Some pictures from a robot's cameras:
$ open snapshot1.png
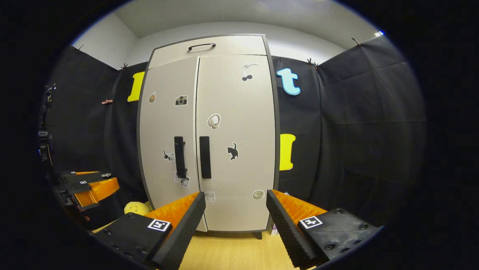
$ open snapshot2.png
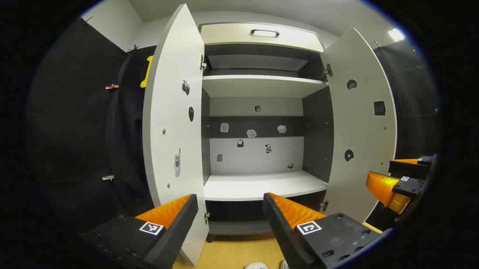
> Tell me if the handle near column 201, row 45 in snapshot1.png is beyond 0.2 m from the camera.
yes
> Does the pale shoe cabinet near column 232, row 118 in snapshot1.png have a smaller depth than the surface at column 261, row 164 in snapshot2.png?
yes
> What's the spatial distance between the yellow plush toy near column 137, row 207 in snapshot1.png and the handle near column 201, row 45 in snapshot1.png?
1.048 m
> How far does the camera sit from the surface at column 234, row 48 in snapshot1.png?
0.413 m
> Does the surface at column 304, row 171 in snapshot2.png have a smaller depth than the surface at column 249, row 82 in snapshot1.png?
no
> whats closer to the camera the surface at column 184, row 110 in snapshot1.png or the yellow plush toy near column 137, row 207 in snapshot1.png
the surface at column 184, row 110 in snapshot1.png
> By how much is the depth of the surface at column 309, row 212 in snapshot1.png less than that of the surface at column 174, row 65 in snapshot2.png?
0.132 m
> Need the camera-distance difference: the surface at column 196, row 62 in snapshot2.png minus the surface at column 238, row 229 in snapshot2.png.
-0.085 m
